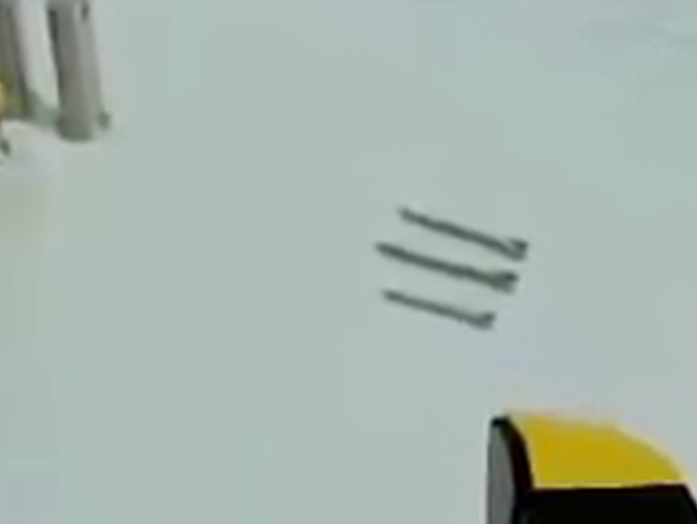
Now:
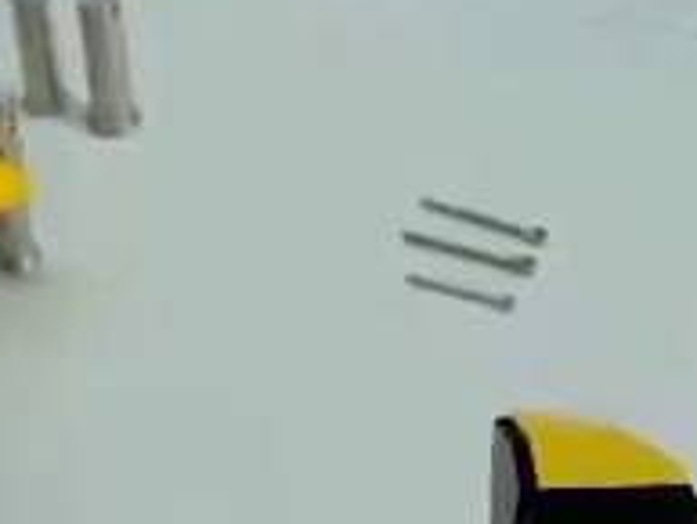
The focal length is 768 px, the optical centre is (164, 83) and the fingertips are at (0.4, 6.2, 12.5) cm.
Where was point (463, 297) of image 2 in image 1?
[441, 313]
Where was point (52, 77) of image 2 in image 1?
[21, 79]
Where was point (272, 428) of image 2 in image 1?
[243, 447]
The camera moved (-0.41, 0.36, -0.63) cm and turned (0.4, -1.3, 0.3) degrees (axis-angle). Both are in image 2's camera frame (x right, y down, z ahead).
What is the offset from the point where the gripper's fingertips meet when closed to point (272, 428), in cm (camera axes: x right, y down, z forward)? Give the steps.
Match in image 1: (243, 447)
Lens distortion: too large to triangulate
Depth ≈ 20.3 cm
Right of the camera ≈ 3.1 cm
Down from the camera ≈ 9.9 cm
From the fingertips = (right, down, depth) − fingertips = (3.1, 9.9, 20.3) − (0.4, 6.2, 12.5) = (2.7, 3.7, 7.8) cm
Between the fingers? no
